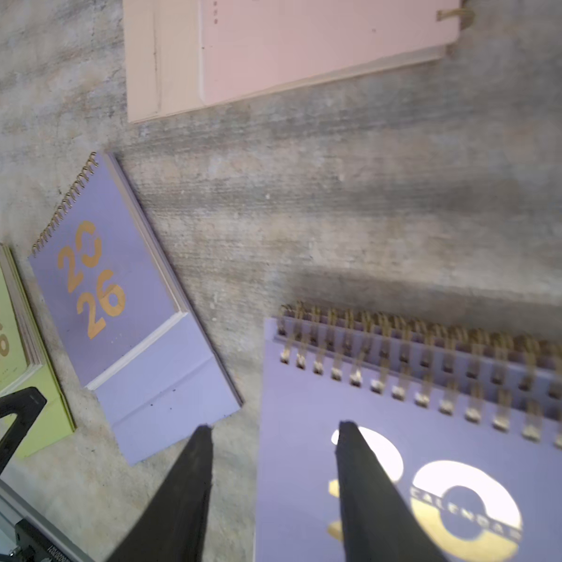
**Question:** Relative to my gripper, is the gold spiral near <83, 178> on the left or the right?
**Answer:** Going by the photo, left.

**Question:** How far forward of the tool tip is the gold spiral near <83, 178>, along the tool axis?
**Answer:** About 0.198 meters along the axis.

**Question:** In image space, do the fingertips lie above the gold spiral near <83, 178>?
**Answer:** No.

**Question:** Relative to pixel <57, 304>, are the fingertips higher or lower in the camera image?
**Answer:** The fingertips are lower in the camera image.

